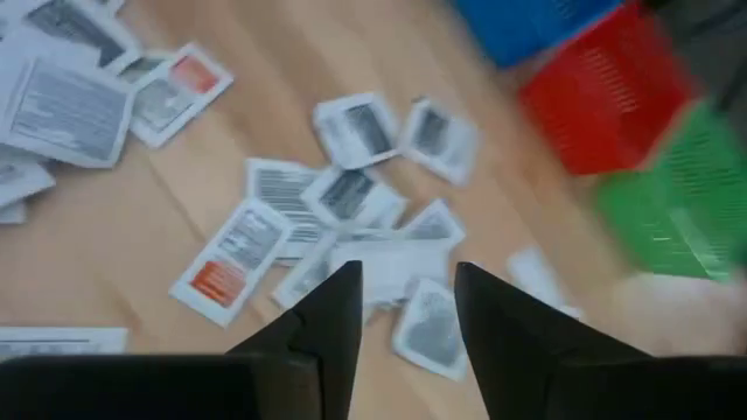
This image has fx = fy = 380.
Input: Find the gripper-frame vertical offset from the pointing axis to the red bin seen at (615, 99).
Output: Up by 3 cm
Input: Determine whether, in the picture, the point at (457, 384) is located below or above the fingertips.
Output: Below
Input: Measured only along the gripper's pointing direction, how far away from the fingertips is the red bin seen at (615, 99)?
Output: Roughly 31 cm
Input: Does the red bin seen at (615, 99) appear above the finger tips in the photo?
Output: Yes
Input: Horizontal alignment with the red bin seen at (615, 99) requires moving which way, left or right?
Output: Right
